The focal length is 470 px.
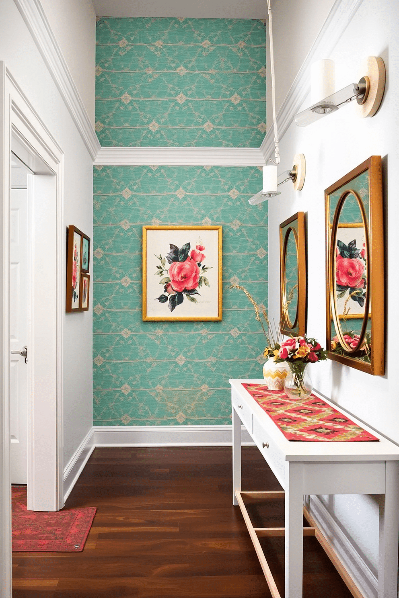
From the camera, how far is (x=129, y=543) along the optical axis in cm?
254

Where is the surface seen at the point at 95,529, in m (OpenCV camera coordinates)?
(-0.59, 1.32, 2.70)

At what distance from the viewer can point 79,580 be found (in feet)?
7.25

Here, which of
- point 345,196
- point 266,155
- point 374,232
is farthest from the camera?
point 266,155

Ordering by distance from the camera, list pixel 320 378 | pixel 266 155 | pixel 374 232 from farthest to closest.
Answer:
pixel 266 155
pixel 320 378
pixel 374 232

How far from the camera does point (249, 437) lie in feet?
14.2

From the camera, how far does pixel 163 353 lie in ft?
14.1

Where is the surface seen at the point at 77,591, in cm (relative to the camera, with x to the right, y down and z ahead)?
(-55, 131, 213)

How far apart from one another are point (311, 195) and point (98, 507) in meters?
2.35

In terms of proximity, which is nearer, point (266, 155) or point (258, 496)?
point (258, 496)

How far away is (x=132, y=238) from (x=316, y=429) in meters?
2.84

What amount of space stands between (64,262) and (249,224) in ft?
6.12

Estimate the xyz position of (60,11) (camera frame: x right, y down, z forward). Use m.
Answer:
(-0.85, -1.75, 2.88)

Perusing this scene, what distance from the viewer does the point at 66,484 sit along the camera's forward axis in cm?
315

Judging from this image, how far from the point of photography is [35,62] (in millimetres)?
2383

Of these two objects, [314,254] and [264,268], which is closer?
[314,254]

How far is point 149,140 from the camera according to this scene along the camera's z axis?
14.2 feet

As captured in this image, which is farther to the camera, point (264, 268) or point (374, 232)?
point (264, 268)

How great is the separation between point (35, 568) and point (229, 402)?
2303 millimetres

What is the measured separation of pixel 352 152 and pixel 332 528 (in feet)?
6.13

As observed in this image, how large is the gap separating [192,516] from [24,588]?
1.03 meters

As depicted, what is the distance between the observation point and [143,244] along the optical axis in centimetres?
427

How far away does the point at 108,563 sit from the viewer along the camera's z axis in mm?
2355
